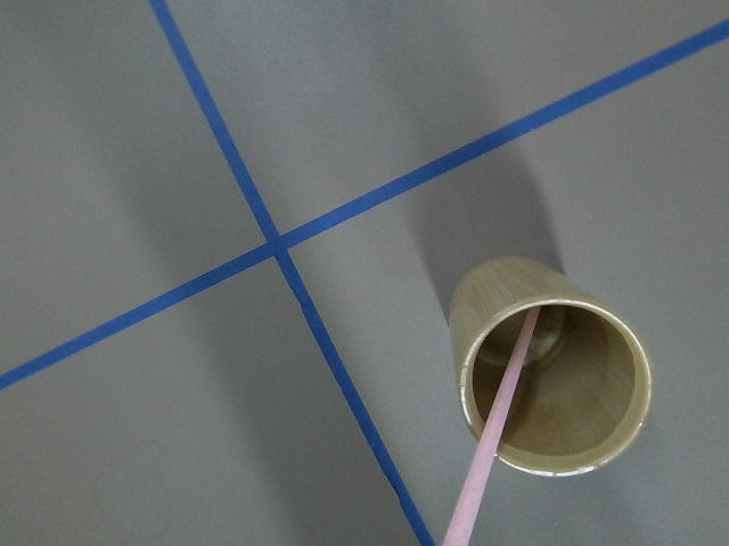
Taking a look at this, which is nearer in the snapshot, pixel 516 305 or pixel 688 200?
pixel 516 305

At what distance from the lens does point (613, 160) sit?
12.72 inches

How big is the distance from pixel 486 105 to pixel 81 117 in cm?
27.0

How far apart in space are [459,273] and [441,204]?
47 millimetres

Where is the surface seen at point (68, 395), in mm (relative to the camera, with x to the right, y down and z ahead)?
(-224, 94, 397)

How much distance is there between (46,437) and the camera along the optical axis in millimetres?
406

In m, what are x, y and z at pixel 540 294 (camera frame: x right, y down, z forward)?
(0.073, 0.010, 0.221)

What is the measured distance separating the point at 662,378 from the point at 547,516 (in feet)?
0.409

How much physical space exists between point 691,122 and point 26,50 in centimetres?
43.0

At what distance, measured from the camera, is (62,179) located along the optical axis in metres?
0.366

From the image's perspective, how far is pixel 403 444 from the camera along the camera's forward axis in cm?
37.2

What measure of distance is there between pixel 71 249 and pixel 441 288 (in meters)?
0.263

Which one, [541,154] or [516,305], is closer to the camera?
[516,305]

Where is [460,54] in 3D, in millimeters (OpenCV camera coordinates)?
(58, -133, 322)

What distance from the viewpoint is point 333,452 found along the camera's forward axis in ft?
1.245

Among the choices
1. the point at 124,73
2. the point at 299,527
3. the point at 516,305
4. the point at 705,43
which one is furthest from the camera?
the point at 299,527

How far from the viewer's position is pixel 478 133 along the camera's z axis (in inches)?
12.97

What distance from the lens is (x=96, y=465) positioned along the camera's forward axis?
1.330ft

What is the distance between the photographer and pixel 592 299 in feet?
0.710

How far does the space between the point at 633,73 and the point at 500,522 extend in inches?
12.18

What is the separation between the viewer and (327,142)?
0.341 m

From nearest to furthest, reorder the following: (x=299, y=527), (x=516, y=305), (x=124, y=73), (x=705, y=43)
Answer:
(x=516, y=305)
(x=705, y=43)
(x=124, y=73)
(x=299, y=527)

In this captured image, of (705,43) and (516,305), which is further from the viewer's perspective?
(705,43)
